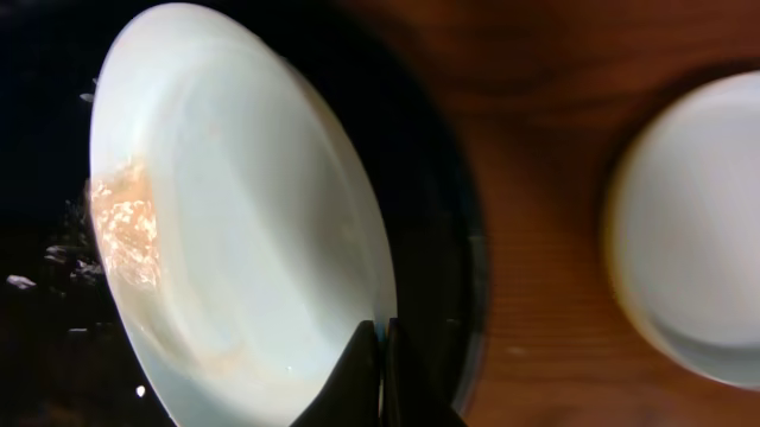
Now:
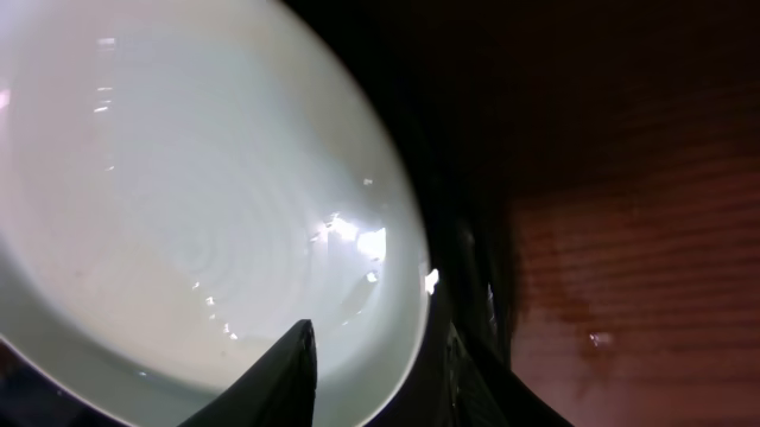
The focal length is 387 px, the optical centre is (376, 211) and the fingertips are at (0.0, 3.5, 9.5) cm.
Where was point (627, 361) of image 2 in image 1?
[530, 365]
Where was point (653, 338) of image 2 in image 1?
[546, 352]
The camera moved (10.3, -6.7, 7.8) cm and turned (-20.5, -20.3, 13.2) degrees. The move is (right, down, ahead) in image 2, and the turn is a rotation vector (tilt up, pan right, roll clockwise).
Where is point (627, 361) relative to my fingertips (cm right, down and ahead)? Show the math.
Match in image 1: (530, 365)
Lens distortion: small
With the camera's turn undone = (530, 365) rotated by (20.5, 20.3, -13.2) degrees = (729, 175)
Disparity in y = 175 - 361 = -186 px
Pixels from centre = 175 - 211 = -36 px
Depth = (focal length × move down - pixels from centre × move ahead) / disparity = (387 × (-6.7) - (-36) × 7.8) / (-186) = (-2592.9 - (-280.8)) / (-186) = -2312.1 / (-186) = 12.4 cm
Right of the camera ≈ 8.2 cm
Down from the camera ≈ 4.9 cm
Offset = (right, down, depth) - fingertips = (8.2, 4.9, 12.4) - (0.0, 3.5, 9.5) = (8.2, 1.4, 2.9) cm
Would the fingertips close on that exact spot? no
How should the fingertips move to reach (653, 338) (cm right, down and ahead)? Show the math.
Match in image 1: (546, 352)
Lens distortion: small
With the camera's turn undone = (546, 352) rotated by (20.5, 20.3, -13.2) degrees = (753, 156)
Disparity in y = 156 - 338 = -182 px
Pixels from centre = 156 - 211 = -55 px
Depth = (focal length × move down - pixels from centre × move ahead) / disparity = (387 × (-6.7) - (-55) × 7.8) / (-182) = (-2592.9 - (-429)) / (-182) = -2163.9 / (-182) = 11.9 cm
Right of the camera = (x - centre x) × depth / focal length = (653 - 376) × 11.9 / 387 = 8.5 cm
Down from the camera = (y - centre y) × depth / focal length = (338 - 211) × 11.9 / 387 = 3.9 cm
Offset = (right, down, depth) - fingertips = (8.5, 3.9, 11.9) - (0.0, 3.5, 9.5) = (8.5, 0.4, 2.4) cm
Would the fingertips close on that exact spot? no
